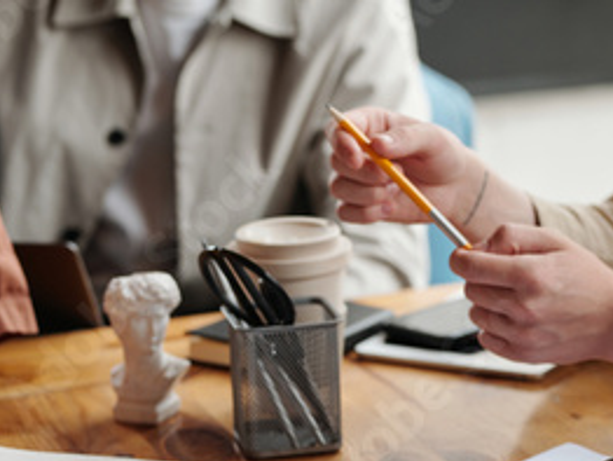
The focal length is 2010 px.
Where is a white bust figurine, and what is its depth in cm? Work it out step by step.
Pixel: (143, 347)
Edges: (141, 272), (148, 422)
Size in the image = sqrt((148 - 141)^2 + (422 - 272)^2) = 150 px
Actual size ≈ 12.0 cm
Depth = focal length * actual size / size in the image = 2010 * 12.0 / 150 = 160.8 cm
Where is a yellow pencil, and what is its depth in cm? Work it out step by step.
Pixel: (403, 183)
Edges: (328, 108), (469, 249)
Size in the image = sqrt((469 - 328)^2 + (249 - 108)^2) = 199 px
Actual size ≈ 15.5 cm
Depth = focal length * actual size / size in the image = 2010 * 15.5 / 199 = 156.6 cm
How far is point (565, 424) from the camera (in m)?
1.611
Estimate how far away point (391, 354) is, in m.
1.769
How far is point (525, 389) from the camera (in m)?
1.696
